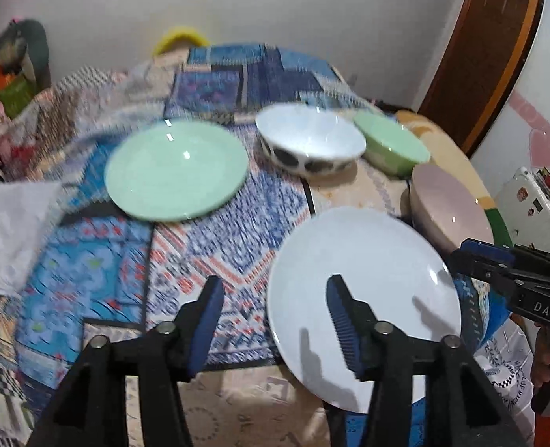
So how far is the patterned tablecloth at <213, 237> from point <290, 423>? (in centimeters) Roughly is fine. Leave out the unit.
18
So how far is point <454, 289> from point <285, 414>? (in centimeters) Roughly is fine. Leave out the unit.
20
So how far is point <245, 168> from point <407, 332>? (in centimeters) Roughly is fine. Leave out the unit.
25
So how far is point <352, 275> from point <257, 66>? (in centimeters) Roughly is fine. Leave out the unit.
68
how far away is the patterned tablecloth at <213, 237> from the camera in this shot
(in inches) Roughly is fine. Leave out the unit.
9
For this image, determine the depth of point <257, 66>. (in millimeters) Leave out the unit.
625
